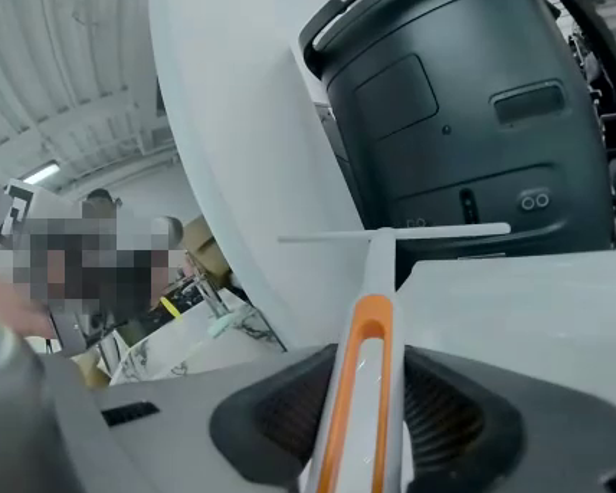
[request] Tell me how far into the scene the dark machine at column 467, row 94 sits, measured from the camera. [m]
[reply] About 0.24 metres
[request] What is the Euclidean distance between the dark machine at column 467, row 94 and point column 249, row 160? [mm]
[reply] About 362 millimetres
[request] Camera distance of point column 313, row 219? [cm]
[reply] About 39 centimetres
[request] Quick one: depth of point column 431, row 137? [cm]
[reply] About 31 centimetres
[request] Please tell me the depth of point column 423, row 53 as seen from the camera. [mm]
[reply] About 253 millimetres
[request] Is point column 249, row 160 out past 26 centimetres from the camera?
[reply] Yes
